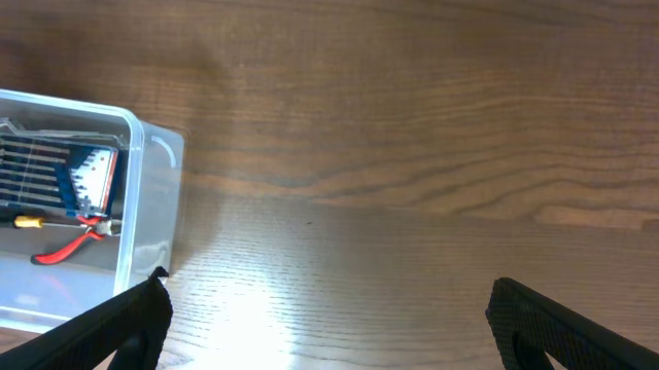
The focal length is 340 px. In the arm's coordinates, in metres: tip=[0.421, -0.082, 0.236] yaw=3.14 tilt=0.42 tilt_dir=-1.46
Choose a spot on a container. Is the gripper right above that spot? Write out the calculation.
Container: at (48, 293)
Where the gripper would land: (339, 214)
Error right in the picture ≈ -0.321 m
Error up in the picture ≈ -0.092 m
Picture right, in the arm's axes = (cos(yaw), sin(yaw)) = (cos(3.14), sin(3.14)) = (-1.000, 0.002)
Picture up, in the arm's axes = (-sin(yaw), cos(yaw)) = (-0.002, -1.000)
Move = error right × picture right + error up × picture up = -0.321 × (-1.000, 0.002) + (-0.092) × (-0.002, -1.000) = (0.321, 0.091) m
Goal = tip + move = (0.421, -0.082) + (0.321, 0.091) = (0.742, 0.009) m
Length of the move = √(0.321² + 0.091²) = 0.334 m
Lined up (within 0.02 m)? 0.334 ≥ 0.02, so no
